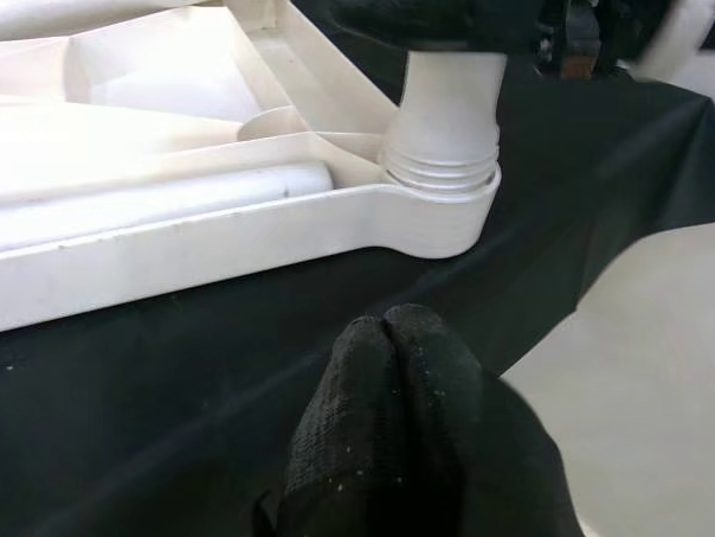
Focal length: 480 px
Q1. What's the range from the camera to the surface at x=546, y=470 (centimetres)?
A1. 5.9 centimetres

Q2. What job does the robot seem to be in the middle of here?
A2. It seems to be fitting a white leg into, or removing it from, the corner of a white plastic frame.

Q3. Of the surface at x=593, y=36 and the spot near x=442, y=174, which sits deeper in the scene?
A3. the spot near x=442, y=174

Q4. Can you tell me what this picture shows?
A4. It shows a white ribbed plastic frame on a black covering, with a white post at its corner and dark gripper fingers in the foreground.

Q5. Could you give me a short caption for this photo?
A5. A white cylindrical part stands in the rounded corner of a white plastic frame on a black cloth.

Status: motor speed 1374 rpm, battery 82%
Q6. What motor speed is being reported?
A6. 1374 rpm

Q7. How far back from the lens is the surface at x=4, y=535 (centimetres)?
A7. 16.3 centimetres

